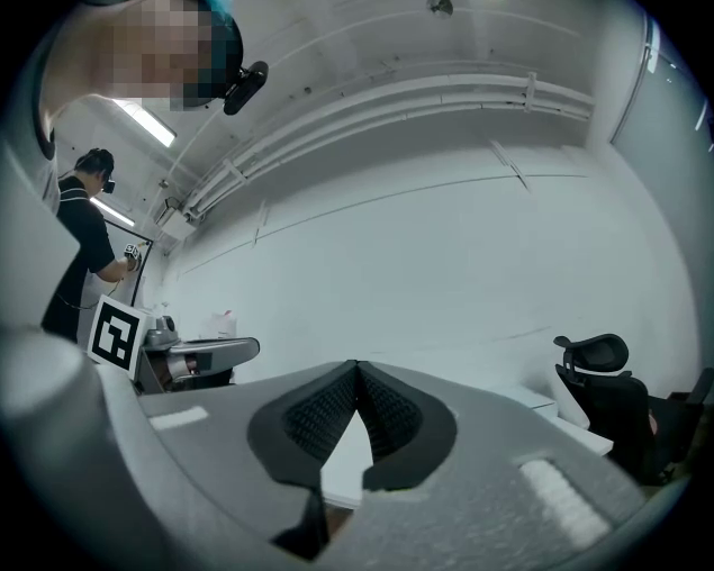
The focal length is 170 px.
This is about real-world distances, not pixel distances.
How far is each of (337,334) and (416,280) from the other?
0.55 metres

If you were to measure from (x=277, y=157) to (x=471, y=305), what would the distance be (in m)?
1.89

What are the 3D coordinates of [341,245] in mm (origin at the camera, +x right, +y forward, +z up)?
(-110, 1157, 277)

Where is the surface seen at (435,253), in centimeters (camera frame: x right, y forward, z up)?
(45.8, 92.5, 18.5)

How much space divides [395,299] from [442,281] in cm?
27.9

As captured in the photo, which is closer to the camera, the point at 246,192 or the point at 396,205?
the point at 396,205

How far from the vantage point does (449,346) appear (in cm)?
76.7

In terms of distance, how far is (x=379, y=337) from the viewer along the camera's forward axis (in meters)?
0.90

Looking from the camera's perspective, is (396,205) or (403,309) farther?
(396,205)

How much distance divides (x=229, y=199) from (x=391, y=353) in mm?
3119

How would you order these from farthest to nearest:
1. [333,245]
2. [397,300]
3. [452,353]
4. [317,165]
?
[317,165]
[333,245]
[397,300]
[452,353]

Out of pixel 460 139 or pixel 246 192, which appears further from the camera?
pixel 246 192

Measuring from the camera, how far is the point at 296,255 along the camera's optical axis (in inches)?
50.06

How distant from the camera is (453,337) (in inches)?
30.43

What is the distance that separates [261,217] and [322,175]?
78.2 cm

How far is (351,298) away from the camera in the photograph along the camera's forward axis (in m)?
1.02

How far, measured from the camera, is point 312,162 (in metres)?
1.67

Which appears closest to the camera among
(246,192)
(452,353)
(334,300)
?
(452,353)

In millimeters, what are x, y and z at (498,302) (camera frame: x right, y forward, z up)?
(739, 734, -96)

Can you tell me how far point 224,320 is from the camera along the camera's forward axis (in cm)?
123.1

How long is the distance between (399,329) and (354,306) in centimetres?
29.2

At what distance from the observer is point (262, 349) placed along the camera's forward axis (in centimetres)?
112.1

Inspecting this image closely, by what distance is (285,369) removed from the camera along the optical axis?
39.88 inches
